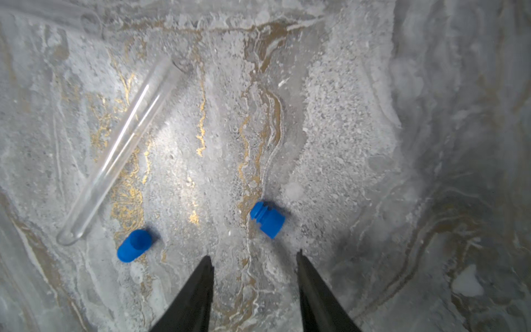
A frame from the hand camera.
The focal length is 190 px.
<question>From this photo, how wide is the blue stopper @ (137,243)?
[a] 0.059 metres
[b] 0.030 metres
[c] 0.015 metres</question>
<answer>[c]</answer>
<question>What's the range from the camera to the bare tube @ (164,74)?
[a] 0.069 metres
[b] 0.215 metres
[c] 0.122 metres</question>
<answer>[c]</answer>
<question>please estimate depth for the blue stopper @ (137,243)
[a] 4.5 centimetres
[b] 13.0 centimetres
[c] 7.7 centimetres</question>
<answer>[b]</answer>
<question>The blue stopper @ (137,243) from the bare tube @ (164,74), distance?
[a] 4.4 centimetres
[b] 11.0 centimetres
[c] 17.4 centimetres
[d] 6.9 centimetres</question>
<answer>[b]</answer>
